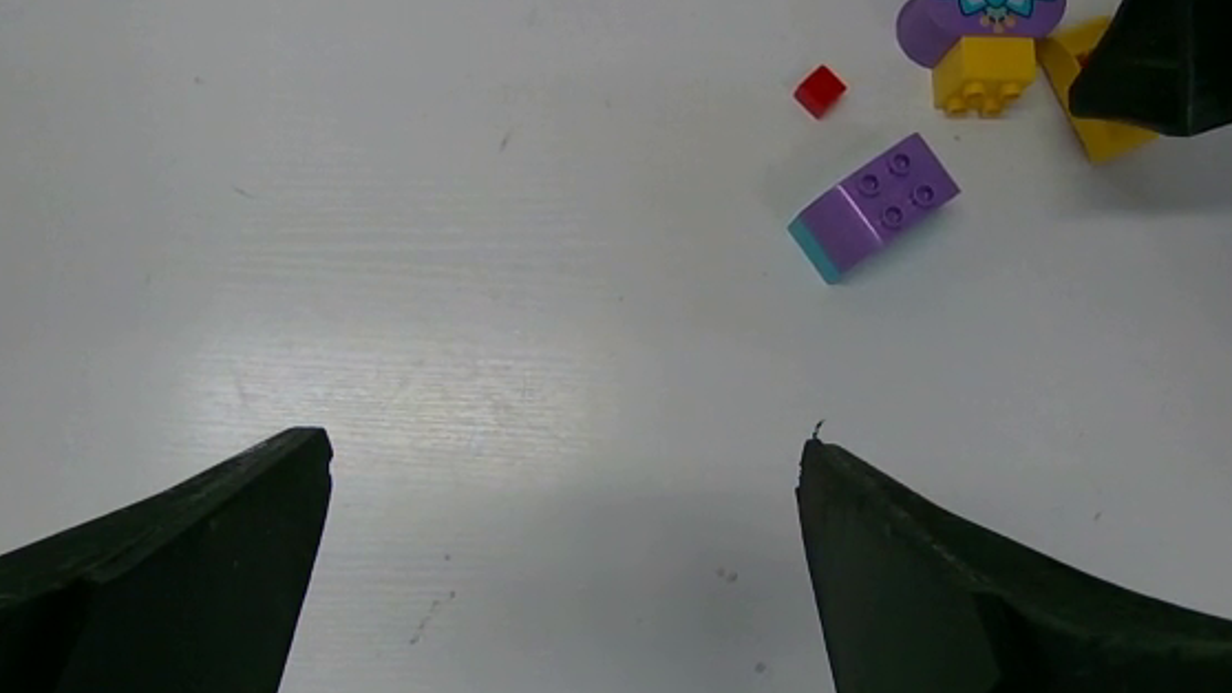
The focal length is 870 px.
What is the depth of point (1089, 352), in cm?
38.3
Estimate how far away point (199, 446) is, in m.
0.366
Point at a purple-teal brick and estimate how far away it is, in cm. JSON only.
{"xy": [906, 184], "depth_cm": 35.0}
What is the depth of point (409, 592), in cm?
36.1
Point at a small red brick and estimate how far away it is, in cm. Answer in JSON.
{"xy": [822, 87], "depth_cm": 38.3}
